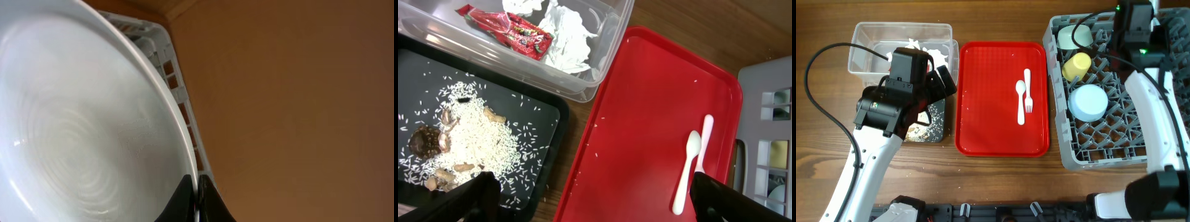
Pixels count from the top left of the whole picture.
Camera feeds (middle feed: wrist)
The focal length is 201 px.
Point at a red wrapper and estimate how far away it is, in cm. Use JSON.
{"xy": [511, 34], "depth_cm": 29.9}
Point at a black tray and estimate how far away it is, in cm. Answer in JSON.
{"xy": [546, 105], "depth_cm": 32.0}
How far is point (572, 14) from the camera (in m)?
0.334
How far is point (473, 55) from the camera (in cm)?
29.1
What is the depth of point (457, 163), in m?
0.274
